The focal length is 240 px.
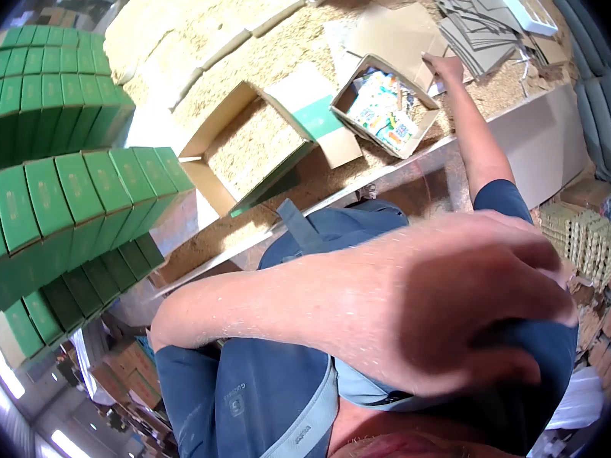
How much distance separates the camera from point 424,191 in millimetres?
1239

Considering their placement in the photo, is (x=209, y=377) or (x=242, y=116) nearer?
(x=209, y=377)

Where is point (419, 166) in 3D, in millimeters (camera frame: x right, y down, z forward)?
(632, -345, 1152)

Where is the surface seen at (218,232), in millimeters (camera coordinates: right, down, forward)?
(-364, 14, 931)

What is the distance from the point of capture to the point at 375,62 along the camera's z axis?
0.442 metres

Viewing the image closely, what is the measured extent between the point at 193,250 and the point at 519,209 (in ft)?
3.578

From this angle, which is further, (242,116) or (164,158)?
(164,158)

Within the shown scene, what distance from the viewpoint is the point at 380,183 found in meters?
1.279

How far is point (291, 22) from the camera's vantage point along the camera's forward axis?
1.523 ft

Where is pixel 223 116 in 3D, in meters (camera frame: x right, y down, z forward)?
(-0.186, -0.259, 0.470)

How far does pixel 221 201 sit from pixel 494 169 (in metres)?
0.565

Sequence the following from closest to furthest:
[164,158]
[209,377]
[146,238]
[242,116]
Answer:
1. [209,377]
2. [242,116]
3. [164,158]
4. [146,238]

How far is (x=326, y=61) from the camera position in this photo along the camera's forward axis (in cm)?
49.4

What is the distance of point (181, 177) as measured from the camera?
0.650m

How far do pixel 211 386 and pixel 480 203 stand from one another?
1.280 feet

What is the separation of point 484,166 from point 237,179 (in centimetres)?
54.6

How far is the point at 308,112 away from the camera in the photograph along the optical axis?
57.8 cm

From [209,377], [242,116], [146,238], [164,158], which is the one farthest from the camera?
[146,238]

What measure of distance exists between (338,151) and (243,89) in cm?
28.6

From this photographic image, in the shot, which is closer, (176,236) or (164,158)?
(164,158)

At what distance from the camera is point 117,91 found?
0.549m

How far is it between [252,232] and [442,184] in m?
1.137

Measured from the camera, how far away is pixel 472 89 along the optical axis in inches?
18.02
